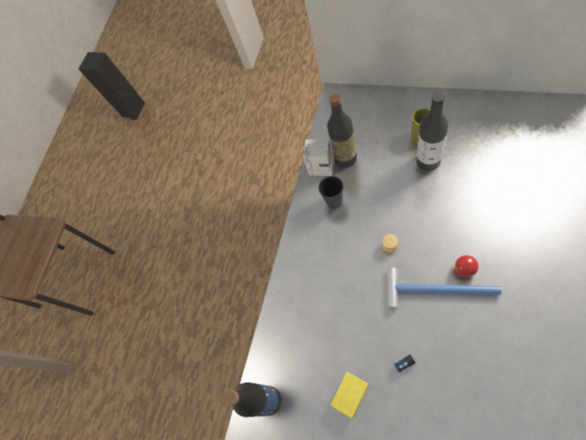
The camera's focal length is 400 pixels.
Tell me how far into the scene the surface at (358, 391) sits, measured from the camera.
approx. 1032 millimetres
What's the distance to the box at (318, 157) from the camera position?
approx. 1258 millimetres
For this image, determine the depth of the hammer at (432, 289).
approx. 1107 millimetres
